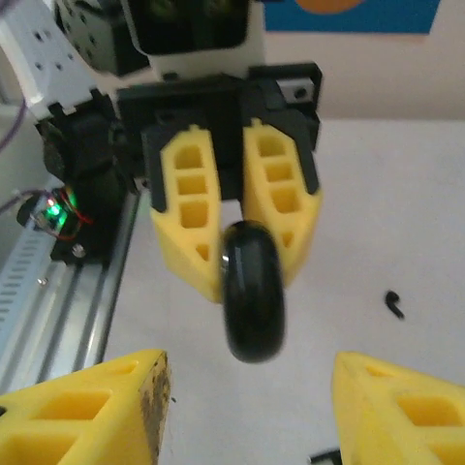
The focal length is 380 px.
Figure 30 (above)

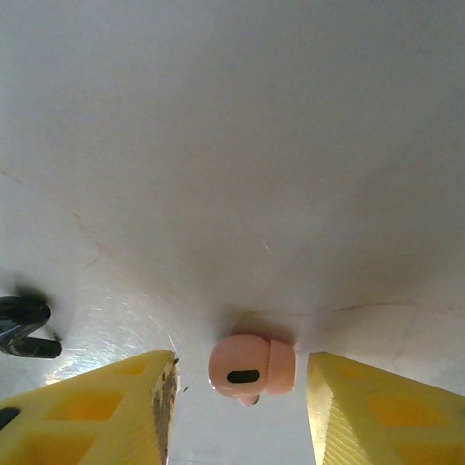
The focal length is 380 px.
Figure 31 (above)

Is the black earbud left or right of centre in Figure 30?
right
